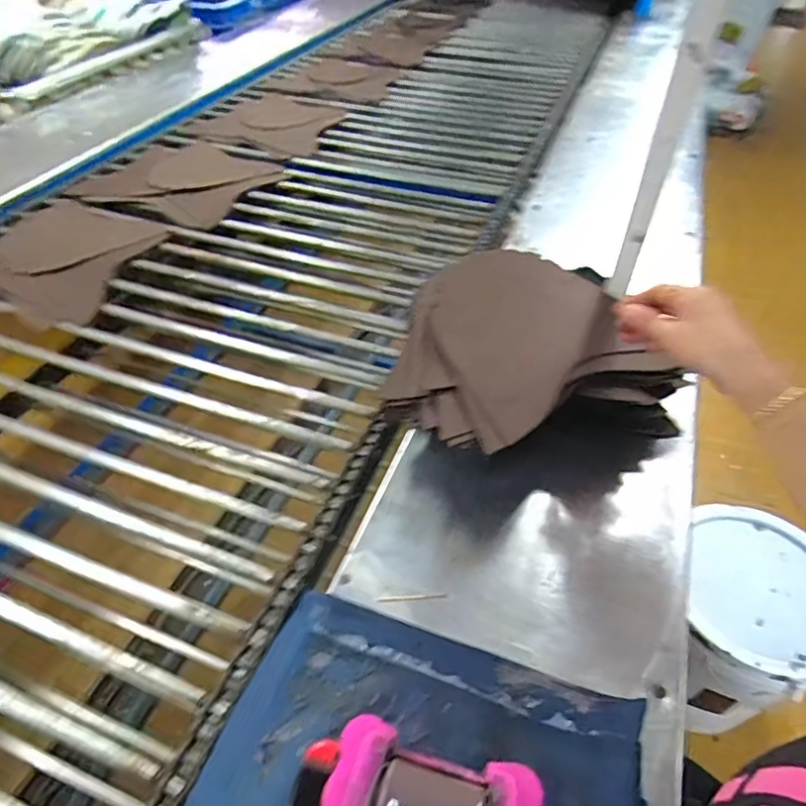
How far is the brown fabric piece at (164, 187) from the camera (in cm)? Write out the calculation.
Opposite edges: (68, 193), (281, 168)
Physical size ≈ 42.8 cm
Size in pixels = sqrt((281 - 68)^2 + (193 - 168)^2) = 214 px
Focal length ≈ 570 px
Distance = focal length * physical size / size in pixels = 570 * 42.8 / 214 = 114.0 cm
